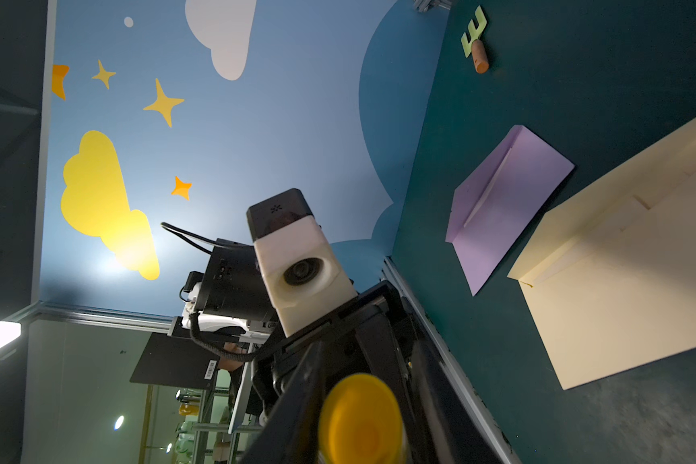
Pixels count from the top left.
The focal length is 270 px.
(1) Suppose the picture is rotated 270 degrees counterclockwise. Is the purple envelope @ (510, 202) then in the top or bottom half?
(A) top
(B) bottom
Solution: (B)
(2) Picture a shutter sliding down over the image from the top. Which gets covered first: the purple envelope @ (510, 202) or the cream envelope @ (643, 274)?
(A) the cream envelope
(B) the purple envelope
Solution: (B)
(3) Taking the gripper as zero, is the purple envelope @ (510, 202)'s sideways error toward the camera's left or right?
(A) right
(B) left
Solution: (A)
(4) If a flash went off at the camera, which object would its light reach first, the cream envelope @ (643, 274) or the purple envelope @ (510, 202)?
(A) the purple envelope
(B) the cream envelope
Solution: (B)
